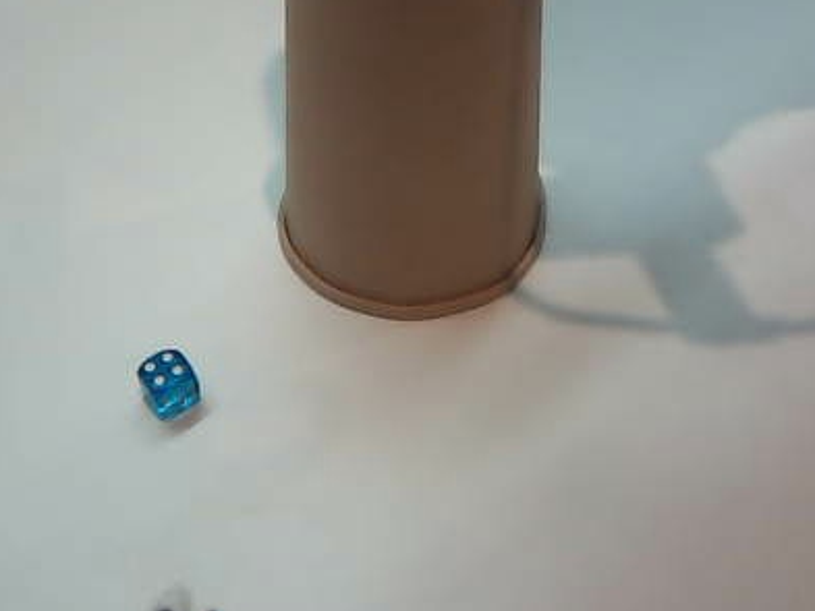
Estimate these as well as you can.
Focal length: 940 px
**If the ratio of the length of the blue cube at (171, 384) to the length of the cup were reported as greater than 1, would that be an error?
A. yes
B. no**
A

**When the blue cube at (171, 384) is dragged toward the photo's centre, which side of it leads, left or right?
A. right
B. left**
A

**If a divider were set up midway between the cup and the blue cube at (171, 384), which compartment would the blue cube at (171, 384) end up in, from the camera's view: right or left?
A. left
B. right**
A

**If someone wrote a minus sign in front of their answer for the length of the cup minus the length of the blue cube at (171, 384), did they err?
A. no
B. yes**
B

